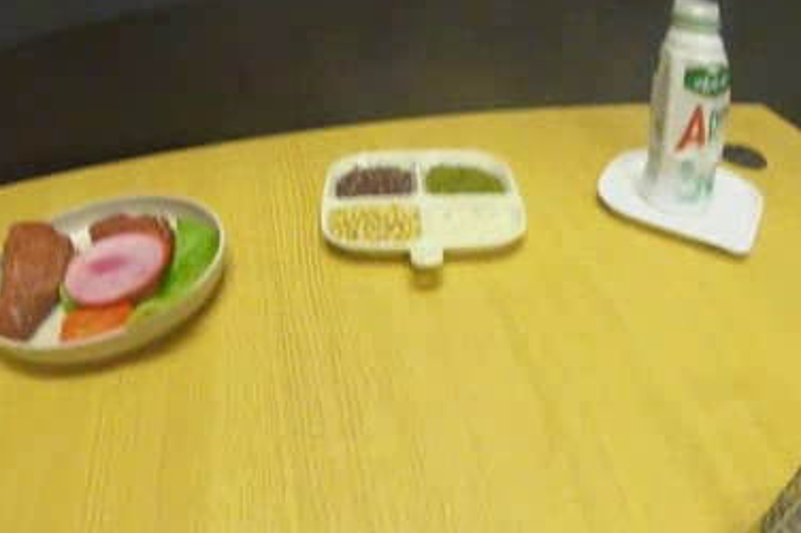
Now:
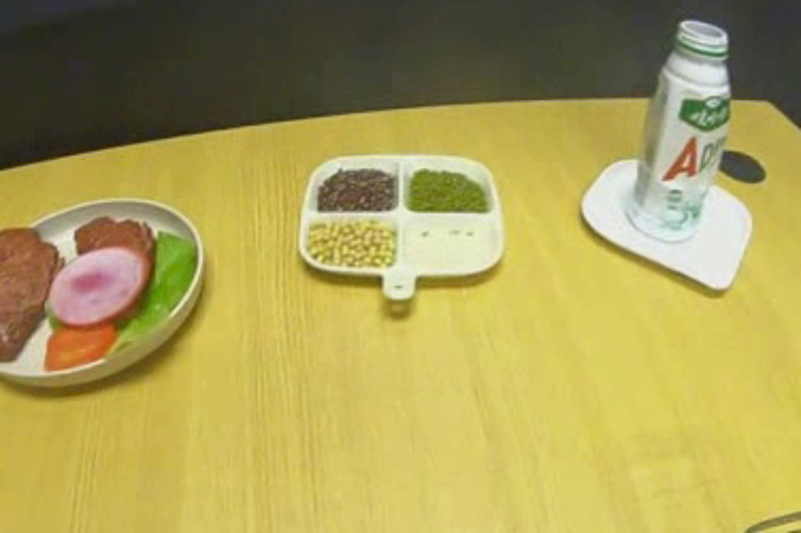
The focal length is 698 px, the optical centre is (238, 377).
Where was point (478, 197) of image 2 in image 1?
[495, 182]
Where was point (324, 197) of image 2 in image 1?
[343, 187]
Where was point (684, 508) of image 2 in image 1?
[749, 448]
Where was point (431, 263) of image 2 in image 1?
[456, 237]
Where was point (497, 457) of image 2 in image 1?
[548, 409]
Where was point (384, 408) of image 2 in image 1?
[423, 369]
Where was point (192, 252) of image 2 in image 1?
[213, 235]
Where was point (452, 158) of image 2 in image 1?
[466, 153]
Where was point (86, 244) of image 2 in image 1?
[102, 234]
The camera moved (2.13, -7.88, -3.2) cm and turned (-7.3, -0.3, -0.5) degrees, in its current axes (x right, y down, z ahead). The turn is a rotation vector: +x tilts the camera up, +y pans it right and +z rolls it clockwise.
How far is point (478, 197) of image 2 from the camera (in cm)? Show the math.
Same point in image 1: (495, 182)
Lens distortion: too large to triangulate
Depth by eye ~ 54.5 cm
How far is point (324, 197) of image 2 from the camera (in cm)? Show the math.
Same point in image 1: (343, 187)
Lens distortion: too large to triangulate
Depth by eye ~ 58.1 cm
